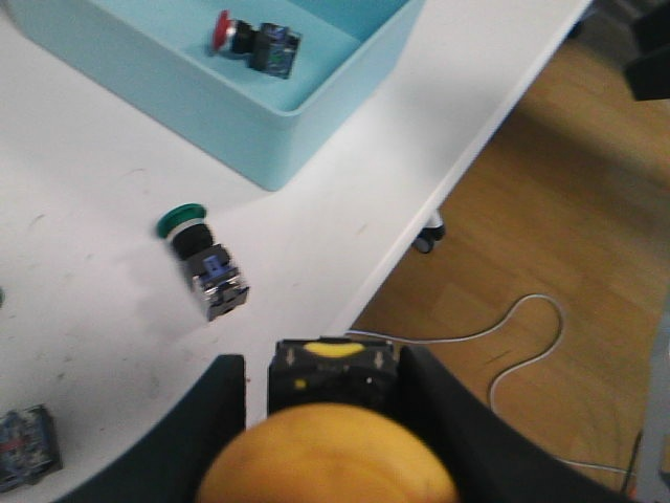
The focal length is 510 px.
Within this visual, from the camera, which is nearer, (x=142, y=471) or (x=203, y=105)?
(x=142, y=471)

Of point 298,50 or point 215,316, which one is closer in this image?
point 215,316

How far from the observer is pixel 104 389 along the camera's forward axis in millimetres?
324

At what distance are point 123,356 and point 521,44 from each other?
503mm

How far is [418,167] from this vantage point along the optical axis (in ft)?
1.510

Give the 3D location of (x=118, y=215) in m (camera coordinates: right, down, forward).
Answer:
(-0.164, -0.010, 0.390)

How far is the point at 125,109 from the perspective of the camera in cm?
44.1

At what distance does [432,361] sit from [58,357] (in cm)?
30.5

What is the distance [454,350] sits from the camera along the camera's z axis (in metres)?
1.247

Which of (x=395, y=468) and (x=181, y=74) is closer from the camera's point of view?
(x=395, y=468)

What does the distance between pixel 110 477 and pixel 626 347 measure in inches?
59.99

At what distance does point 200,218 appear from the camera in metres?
0.369

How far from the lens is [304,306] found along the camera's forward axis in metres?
0.377

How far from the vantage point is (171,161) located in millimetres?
423

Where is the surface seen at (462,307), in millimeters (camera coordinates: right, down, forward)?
(322, 201, 1307)

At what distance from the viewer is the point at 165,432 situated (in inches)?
2.94

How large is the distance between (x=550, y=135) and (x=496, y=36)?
1244mm

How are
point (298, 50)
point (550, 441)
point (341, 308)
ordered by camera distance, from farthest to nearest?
point (550, 441), point (298, 50), point (341, 308)

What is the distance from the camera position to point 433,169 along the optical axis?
1.513ft

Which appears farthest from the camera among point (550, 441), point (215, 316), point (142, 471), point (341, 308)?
point (550, 441)

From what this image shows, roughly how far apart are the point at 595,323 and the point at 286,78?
1.202m

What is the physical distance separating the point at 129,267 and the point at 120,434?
0.372 feet

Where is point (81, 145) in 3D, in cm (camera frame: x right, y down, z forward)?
(-20.4, -6.7, 41.6)
